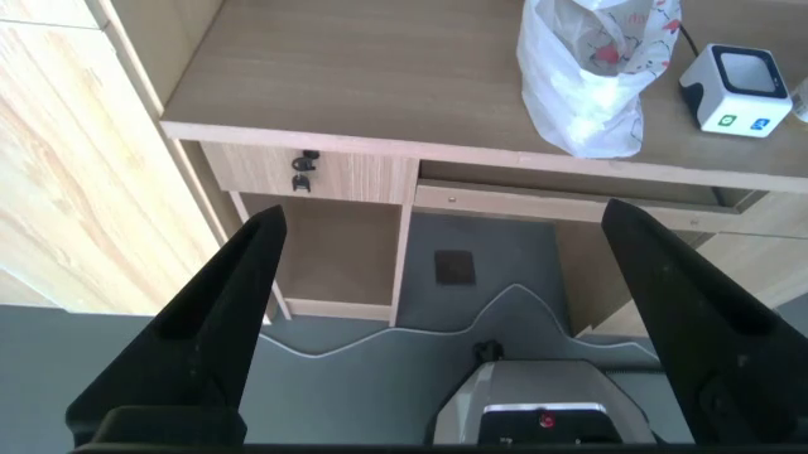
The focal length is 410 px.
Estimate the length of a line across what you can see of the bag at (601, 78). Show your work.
True size ≈ 15.3 cm
Opposite edges: (523, 78), (655, 78)
Apparent size = 655 − 523 = 132 px
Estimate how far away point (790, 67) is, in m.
0.674
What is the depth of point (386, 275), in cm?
109.3
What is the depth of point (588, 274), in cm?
106.5
